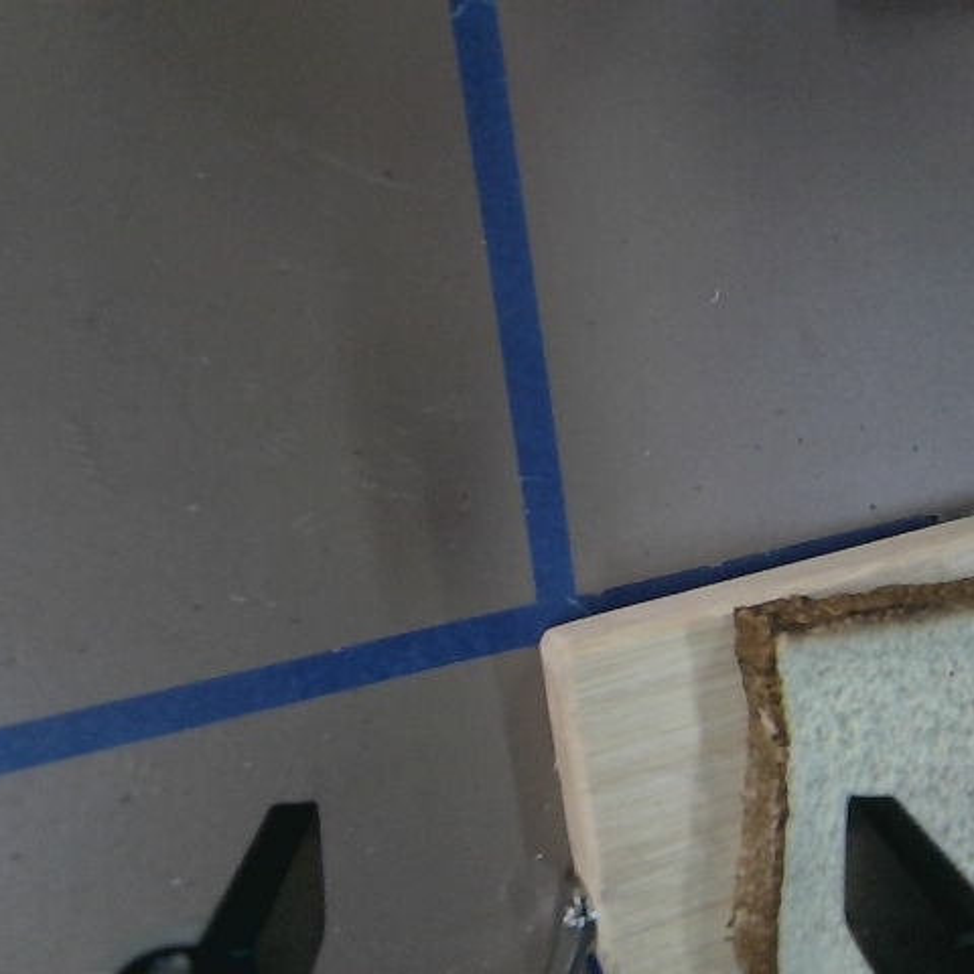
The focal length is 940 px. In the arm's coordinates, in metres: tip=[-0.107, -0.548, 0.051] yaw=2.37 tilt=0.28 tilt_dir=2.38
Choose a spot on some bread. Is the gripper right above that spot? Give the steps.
Bread: pixel (970, 699)
Spot straight below the gripper: (484, 707)
Error right in the image ≈ 0.114 m
Error up in the image ≈ -0.002 m
Image right, in the arm's axes = (cos(yaw), sin(yaw)) = (cos(2.37), sin(2.37)) = (-0.717, 0.697)
Image up, in the arm's axes = (-sin(yaw), cos(yaw)) = (-0.697, -0.717)
Move = error right × image right + error up × image up = 0.114 × (-0.717, 0.697) + (-0.002) × (-0.697, -0.717) = (-0.080, 0.081) m
Goal = tip + move = (-0.107, -0.548) + (-0.080, 0.081) = (-0.187, -0.467) m
Distance to move = √((-0.080)² + 0.081²) = 0.114 m
Lined up (within 0.02 m)? 0.114 ≥ 0.02, so no
